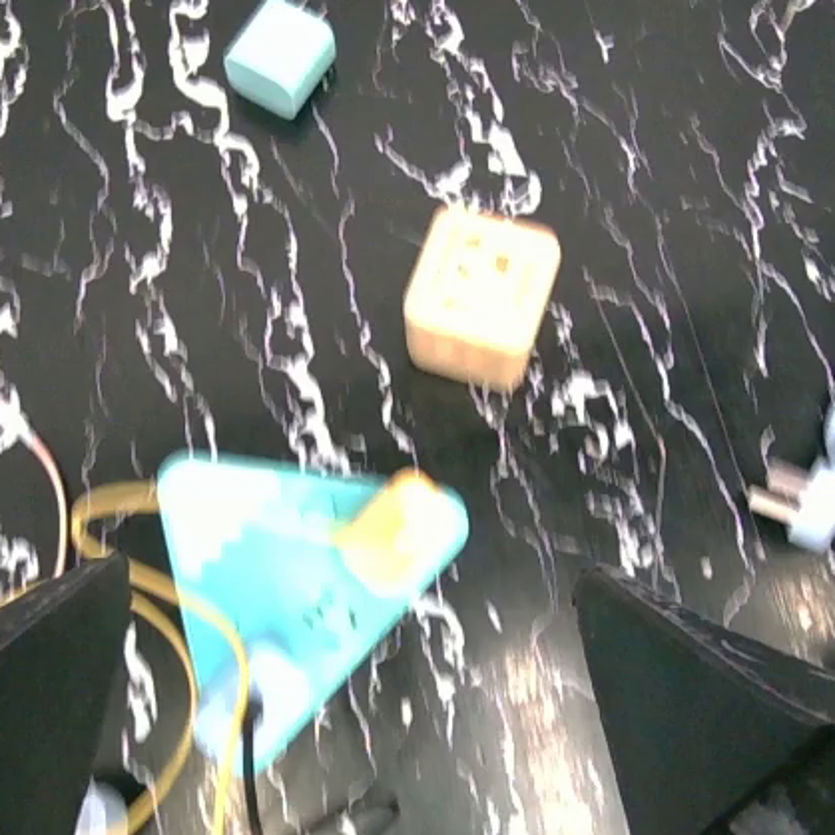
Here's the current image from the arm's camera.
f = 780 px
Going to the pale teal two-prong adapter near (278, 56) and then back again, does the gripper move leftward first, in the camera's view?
Yes
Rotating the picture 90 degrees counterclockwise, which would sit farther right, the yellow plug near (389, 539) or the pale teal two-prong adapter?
The yellow plug
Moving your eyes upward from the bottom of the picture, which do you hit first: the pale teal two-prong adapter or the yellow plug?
The yellow plug
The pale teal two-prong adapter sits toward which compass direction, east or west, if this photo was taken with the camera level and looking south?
East
